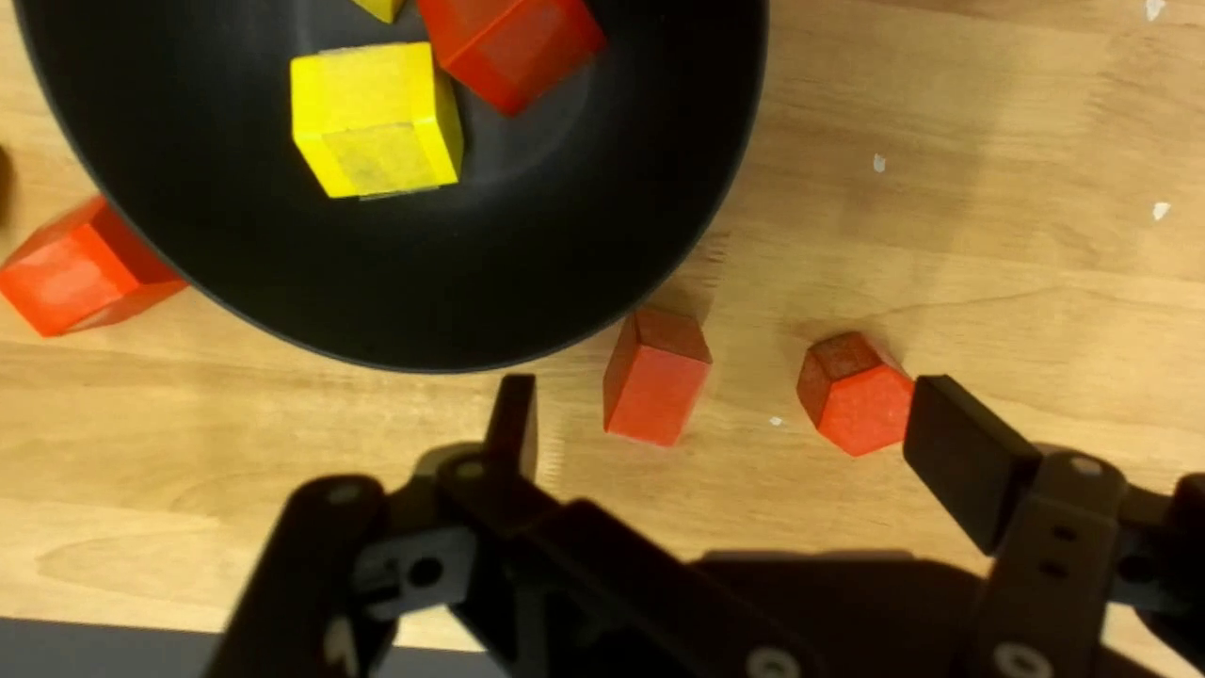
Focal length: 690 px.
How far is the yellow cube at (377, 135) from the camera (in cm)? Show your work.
True span ≈ 4.0 cm
Endpoints: (367, 47), (384, 193)
Apparent span = √((384 − 367)² + (193 − 47)²) = 147 px
Depth = focal length × true span ÷ apparent span = 690 × 4.0 ÷ 147 = 18.8 cm
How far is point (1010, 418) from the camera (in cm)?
28.5
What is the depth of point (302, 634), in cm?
7.9
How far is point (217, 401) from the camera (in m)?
0.274
